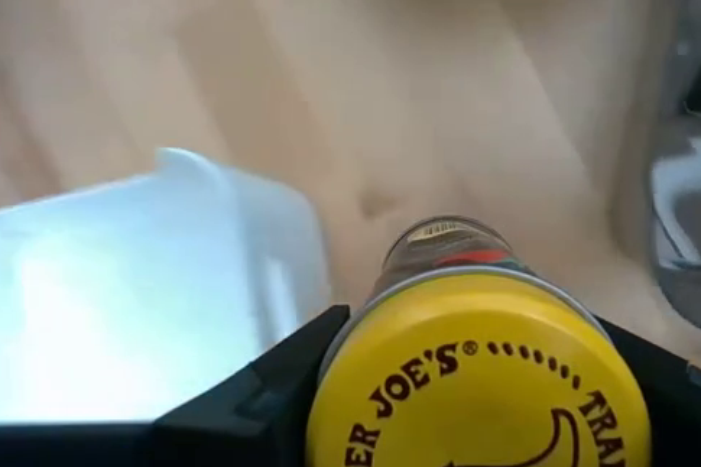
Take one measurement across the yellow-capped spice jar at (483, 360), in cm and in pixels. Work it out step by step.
True size ≈ 4.4 cm
Endpoints: (323, 360), (623, 360)
Size in pixels = 623 - 323 = 300 px
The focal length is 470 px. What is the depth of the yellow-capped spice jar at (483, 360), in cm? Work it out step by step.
Distance = focal length * true size / size in pixels = 470 * 4.4 / 300 = 6.9 cm
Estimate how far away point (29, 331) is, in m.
0.249
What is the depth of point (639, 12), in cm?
18.6
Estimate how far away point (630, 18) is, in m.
0.187
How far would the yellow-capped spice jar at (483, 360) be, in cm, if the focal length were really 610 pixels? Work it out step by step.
Distance = focal length * true size / size in pixels = 610 * 4.4 / 300 = 8.9 cm
